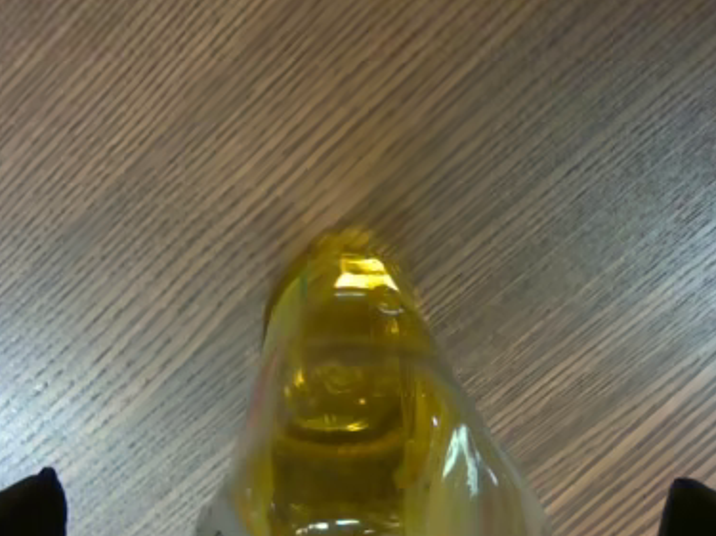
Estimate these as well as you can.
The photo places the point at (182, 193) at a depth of 0.182 metres.
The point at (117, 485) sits 0.198 metres from the camera.
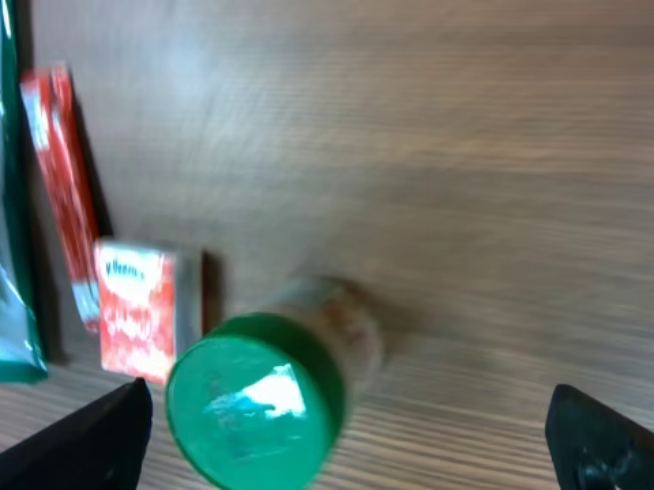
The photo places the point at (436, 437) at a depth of 0.225 metres.
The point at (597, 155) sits 0.177 metres from the camera.
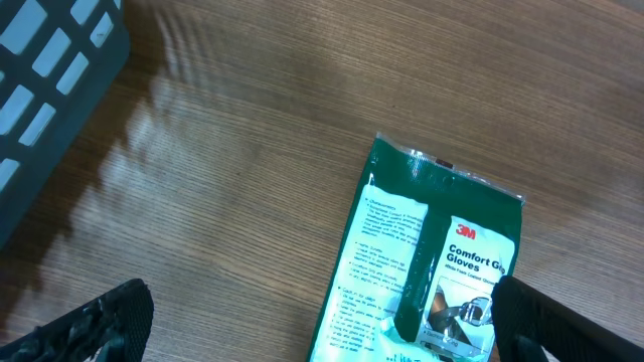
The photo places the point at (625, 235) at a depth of 0.283 metres.
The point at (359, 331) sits 0.221 metres from the camera.
